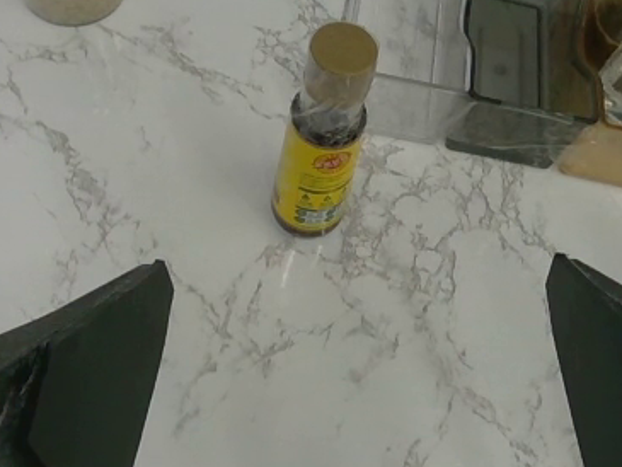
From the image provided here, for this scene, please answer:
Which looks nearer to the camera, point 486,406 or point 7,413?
point 7,413

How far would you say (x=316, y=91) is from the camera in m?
0.280

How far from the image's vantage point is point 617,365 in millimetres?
106

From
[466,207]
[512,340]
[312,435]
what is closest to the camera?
[312,435]

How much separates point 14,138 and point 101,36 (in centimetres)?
9.0

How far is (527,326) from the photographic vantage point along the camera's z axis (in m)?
0.392

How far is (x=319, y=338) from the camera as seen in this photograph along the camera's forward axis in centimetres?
37.7

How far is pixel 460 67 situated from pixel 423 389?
0.739ft

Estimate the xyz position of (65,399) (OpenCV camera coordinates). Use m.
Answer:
(-0.036, 0.024, 0.103)

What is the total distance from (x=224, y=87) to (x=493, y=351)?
23.6cm

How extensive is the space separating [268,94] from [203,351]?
172 millimetres

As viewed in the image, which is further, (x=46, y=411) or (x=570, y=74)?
(x=570, y=74)

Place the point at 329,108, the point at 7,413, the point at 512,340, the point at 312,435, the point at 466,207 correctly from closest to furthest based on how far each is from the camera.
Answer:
the point at 7,413 < the point at 329,108 < the point at 312,435 < the point at 512,340 < the point at 466,207

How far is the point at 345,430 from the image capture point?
35.9 cm

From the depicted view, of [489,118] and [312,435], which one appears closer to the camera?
[312,435]

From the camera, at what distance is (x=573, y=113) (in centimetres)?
41.1

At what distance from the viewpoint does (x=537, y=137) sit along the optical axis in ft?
1.316

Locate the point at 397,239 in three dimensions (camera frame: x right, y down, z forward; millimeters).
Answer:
(54, 3, 406)

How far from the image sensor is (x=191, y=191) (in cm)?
40.4

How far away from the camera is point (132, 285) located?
0.130 m

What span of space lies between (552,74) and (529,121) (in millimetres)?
96

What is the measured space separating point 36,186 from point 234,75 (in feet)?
0.459

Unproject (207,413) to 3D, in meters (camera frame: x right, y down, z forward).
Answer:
(-0.053, 0.092, 0.355)
